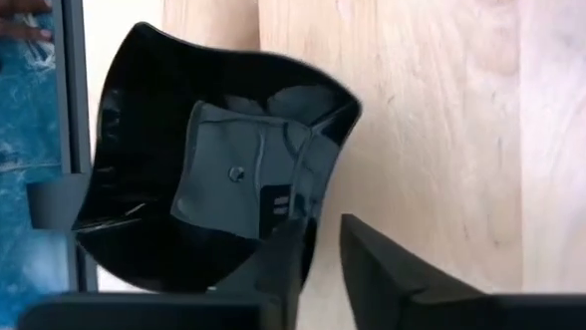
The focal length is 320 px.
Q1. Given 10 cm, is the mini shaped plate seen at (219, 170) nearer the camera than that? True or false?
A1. False.

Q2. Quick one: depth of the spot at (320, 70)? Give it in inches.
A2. Close to 5.1 in.

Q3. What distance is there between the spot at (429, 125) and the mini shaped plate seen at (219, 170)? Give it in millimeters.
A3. Roughly 82 mm.

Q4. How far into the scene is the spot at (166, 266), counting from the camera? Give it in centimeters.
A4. About 12.2 cm from the camera.

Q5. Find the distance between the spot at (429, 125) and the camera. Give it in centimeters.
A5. Around 11.9 cm.

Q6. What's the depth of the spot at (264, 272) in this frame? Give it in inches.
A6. Its depth is about 2.6 in.

